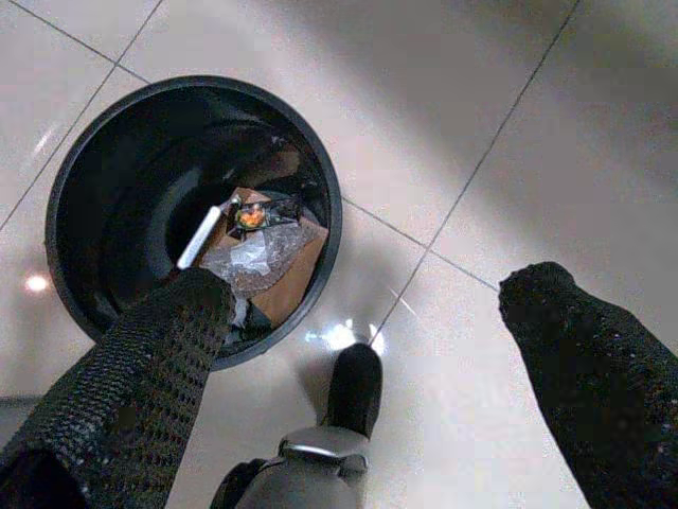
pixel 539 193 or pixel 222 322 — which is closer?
pixel 222 322

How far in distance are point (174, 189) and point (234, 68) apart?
24.1 cm

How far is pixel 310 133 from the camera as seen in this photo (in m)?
0.37

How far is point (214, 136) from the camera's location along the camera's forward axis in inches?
18.07

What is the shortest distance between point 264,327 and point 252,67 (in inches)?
15.13

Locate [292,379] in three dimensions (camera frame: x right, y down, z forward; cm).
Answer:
(-6.4, 17.8, 58.7)

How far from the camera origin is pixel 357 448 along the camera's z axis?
0.979ft

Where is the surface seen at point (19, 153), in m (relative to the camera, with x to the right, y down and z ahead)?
(-0.491, -0.149, 0.650)

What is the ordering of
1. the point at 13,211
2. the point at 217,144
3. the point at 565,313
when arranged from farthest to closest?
the point at 13,211 > the point at 217,144 > the point at 565,313

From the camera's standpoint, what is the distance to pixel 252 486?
0.786ft

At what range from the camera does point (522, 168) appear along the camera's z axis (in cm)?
60.1

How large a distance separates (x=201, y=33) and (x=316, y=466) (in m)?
0.64

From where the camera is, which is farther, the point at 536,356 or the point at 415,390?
the point at 415,390

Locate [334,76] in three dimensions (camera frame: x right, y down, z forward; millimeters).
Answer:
(-7, -256, 628)

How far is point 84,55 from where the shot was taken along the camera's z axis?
0.67 meters

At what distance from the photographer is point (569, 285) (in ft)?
0.28

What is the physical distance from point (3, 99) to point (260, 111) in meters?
0.54

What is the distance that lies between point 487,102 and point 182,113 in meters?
0.43

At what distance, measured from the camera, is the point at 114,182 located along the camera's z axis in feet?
1.40

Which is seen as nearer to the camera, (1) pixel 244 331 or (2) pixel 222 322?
(2) pixel 222 322

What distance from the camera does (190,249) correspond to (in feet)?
1.80

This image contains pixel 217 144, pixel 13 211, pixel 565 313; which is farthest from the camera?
pixel 13 211

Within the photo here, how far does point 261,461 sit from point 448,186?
454mm
